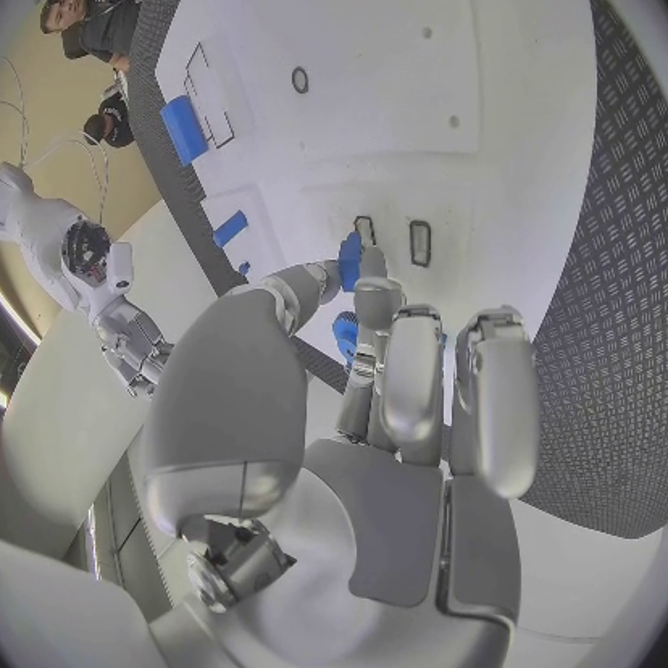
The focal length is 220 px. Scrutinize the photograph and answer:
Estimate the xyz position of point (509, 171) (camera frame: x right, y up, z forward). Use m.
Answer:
(0.075, 0.054, 0.065)

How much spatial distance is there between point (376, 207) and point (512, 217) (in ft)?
0.24

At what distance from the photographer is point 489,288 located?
0.342 feet

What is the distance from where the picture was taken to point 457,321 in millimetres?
133

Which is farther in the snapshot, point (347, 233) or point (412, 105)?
point (347, 233)

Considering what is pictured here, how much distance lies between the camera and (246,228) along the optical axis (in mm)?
218

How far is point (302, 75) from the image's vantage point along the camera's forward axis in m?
0.09

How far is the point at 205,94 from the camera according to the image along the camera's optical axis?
0.12 metres

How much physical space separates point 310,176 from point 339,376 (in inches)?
10.59

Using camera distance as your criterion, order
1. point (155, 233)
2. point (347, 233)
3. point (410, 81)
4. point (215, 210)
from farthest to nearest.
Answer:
point (155, 233) > point (215, 210) > point (347, 233) > point (410, 81)

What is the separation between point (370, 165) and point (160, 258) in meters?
1.46

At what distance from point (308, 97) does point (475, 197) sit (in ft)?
0.32

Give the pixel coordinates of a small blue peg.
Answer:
[350, 262]

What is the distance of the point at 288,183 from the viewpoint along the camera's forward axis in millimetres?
152

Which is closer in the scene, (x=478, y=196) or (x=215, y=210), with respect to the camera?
(x=478, y=196)

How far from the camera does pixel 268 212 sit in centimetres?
19.2

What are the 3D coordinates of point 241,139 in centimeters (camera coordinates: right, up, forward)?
(-8.0, 13.5, 15.0)

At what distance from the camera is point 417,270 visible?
12.7 centimetres
